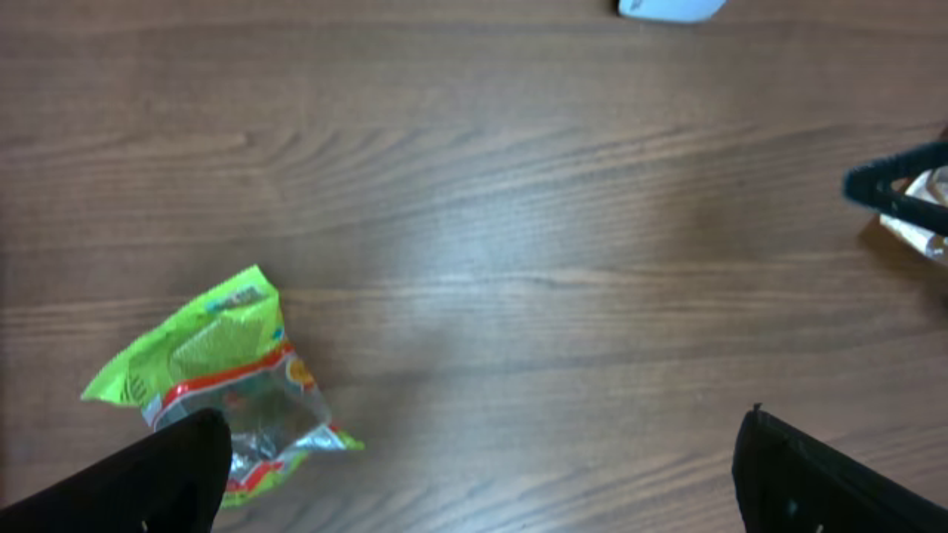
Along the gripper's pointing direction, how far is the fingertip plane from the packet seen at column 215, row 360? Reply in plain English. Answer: Measured along the approach axis, the fingertips are short of the packet seen at column 215, row 360 by 18.2 centimeters.
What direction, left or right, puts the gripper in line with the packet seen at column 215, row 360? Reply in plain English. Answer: To line up with the packet seen at column 215, row 360, the gripper must shift left.
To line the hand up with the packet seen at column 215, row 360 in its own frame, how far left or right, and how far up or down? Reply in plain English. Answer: To center the packet seen at column 215, row 360 on the tool axis, the gripper moves 17.0 centimeters to the left and 11.9 centimeters down.
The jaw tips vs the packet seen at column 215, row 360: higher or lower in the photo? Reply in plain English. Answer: In the photo, the jaw tips appear lower than the packet seen at column 215, row 360.
